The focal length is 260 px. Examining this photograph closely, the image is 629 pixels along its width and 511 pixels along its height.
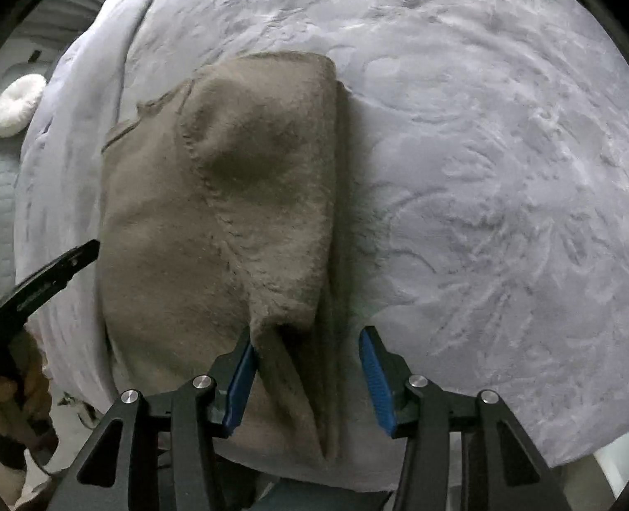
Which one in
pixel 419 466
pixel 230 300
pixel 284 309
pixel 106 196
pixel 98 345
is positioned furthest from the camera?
pixel 98 345

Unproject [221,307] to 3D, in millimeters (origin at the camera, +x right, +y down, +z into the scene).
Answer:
(-48, 27, 123)

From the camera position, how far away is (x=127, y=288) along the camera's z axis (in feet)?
0.478

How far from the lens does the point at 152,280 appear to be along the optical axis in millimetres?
138

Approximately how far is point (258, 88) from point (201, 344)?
146 millimetres

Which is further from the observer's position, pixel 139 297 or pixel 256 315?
pixel 139 297

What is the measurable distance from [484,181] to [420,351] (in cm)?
9.5

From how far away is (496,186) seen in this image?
4.09 inches

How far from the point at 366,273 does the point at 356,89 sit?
0.114 meters

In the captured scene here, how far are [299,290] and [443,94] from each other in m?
0.139

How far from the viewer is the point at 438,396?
6.4cm

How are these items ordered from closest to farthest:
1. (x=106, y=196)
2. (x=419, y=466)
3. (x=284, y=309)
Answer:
(x=419, y=466) < (x=284, y=309) < (x=106, y=196)

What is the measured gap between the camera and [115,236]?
15.1cm

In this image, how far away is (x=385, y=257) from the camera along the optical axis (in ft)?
0.412

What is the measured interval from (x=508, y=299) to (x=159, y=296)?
0.200 m

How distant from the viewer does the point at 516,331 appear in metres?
0.098

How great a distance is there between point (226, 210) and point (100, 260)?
0.482 feet

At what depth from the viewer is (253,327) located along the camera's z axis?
0.323 feet

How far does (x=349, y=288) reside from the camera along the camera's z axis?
0.432 feet

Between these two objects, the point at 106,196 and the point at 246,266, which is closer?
the point at 246,266

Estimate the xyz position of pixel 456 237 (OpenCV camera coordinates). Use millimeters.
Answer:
(71, -10, 112)

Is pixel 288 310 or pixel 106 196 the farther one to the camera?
pixel 106 196

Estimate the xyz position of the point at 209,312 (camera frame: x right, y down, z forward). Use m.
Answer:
(-0.057, 0.031, 0.126)
